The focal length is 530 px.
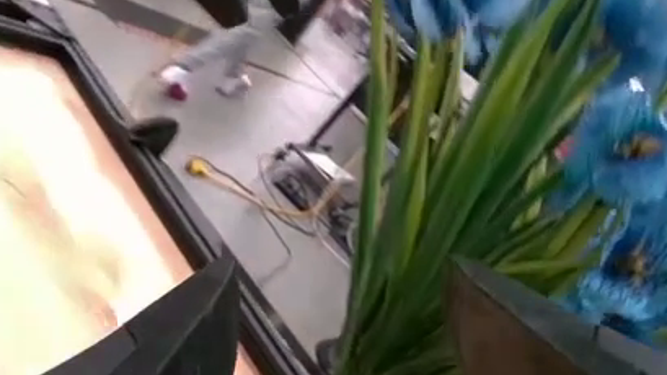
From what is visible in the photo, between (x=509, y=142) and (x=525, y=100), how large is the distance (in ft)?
0.035

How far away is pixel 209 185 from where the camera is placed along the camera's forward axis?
2.516 meters

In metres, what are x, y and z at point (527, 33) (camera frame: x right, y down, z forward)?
(0.045, -0.036, 0.127)

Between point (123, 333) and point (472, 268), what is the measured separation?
2.46 inches

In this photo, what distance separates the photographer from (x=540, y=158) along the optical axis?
13.3cm

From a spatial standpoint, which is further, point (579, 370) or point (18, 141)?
point (18, 141)

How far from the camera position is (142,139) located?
0.508 metres

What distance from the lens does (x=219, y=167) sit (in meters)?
2.703

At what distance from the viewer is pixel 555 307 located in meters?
0.082

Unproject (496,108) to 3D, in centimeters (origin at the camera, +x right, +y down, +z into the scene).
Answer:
(3.9, -1.9, 13.1)

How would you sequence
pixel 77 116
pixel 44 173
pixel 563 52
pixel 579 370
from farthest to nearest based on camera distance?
pixel 77 116
pixel 44 173
pixel 563 52
pixel 579 370

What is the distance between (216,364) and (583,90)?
0.104 metres

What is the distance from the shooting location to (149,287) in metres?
0.386

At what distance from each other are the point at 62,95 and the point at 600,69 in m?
0.511

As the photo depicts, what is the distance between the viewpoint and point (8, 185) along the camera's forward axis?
36.5 centimetres

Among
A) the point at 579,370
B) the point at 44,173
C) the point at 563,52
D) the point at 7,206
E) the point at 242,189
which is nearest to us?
the point at 579,370

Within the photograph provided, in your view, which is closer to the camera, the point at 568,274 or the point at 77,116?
the point at 568,274

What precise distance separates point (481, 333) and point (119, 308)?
1.043ft

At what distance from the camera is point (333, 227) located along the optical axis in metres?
2.929

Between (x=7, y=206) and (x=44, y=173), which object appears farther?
(x=44, y=173)

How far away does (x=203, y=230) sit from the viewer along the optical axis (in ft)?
1.522

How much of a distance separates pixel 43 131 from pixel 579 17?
446 mm

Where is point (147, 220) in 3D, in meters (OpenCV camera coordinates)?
(-0.163, 0.029, 0.448)
